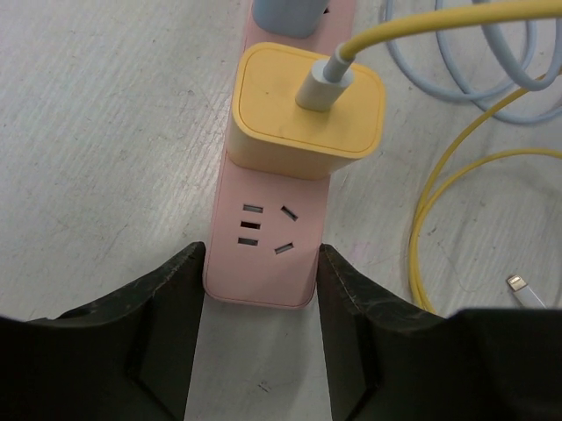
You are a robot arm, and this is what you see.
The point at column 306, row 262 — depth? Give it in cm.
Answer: 13.6
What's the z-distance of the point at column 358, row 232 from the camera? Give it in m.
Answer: 0.168
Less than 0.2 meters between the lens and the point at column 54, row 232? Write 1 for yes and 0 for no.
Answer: 1
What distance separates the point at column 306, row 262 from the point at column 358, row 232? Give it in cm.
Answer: 4.4
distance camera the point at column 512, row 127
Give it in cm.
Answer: 18.8
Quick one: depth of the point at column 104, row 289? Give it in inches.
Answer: 5.8
